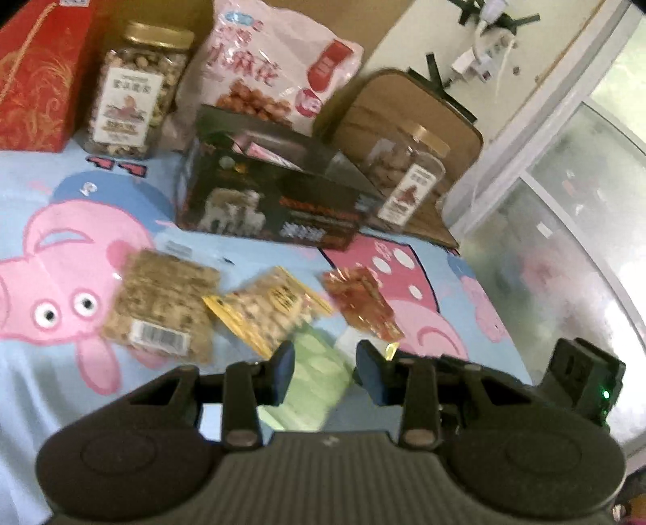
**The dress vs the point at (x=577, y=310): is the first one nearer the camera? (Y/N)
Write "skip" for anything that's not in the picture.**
skip

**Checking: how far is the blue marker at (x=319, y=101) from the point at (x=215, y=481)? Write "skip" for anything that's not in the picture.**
skip

**Compute the depth of the pink snack bag in camera coordinates. Write "skip" for anything that's not in the picture.**
301 mm.

